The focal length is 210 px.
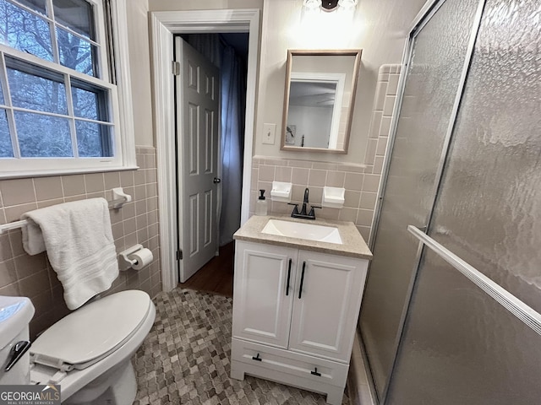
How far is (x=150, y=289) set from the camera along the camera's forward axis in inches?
67.2

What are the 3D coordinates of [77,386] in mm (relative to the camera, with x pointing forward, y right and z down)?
(731, -667, 635)

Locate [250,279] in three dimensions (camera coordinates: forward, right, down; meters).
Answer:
(1.07, -0.10, 0.39)

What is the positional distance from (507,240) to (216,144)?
2.23 meters

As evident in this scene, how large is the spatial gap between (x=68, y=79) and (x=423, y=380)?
1958mm

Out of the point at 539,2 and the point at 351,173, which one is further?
the point at 351,173

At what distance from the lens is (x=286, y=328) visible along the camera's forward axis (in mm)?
1080

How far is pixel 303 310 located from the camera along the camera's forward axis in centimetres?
104

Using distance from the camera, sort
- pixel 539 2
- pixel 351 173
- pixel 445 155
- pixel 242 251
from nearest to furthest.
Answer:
pixel 539 2 → pixel 445 155 → pixel 242 251 → pixel 351 173

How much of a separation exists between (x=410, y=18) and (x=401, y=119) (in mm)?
534

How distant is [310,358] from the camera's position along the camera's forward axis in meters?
1.08

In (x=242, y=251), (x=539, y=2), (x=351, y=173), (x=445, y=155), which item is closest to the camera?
(x=539, y=2)

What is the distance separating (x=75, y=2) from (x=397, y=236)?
202 cm

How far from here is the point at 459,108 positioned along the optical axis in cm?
72

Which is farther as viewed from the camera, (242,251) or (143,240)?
(143,240)

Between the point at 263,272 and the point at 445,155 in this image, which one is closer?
the point at 445,155

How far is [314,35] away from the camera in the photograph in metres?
1.24

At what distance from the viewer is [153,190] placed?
1597mm

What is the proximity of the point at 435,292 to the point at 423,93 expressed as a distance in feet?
2.90

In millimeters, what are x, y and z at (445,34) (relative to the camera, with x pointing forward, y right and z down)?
(885, 729, -704)

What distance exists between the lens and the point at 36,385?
0.68 m

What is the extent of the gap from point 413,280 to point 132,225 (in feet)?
5.36

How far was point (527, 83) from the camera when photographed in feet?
1.65
